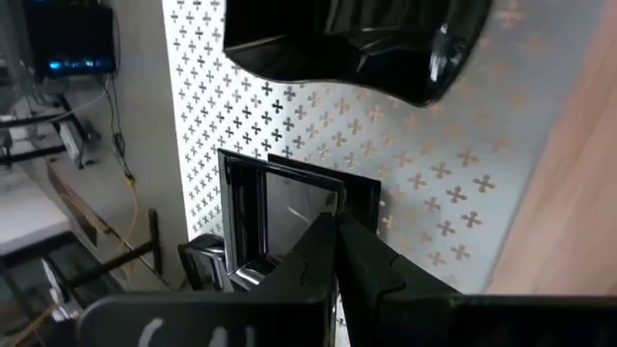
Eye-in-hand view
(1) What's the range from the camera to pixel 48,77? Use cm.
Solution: 204.7 cm
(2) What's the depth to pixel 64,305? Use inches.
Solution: 81.7 in
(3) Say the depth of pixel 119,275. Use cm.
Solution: 375.3 cm
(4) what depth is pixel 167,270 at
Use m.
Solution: 2.883 m
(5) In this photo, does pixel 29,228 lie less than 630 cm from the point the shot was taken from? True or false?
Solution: True
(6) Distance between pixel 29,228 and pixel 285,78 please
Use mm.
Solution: 5208 mm
